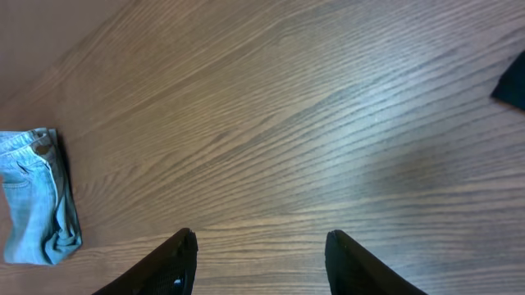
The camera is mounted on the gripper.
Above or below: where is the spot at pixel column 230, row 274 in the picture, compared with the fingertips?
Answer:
below
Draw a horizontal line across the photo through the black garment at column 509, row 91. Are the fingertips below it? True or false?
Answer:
true
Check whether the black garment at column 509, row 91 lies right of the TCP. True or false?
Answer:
true
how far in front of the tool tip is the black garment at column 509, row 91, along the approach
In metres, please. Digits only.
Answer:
0.151
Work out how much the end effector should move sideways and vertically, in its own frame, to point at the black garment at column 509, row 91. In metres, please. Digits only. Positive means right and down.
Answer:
[0.209, -0.021]
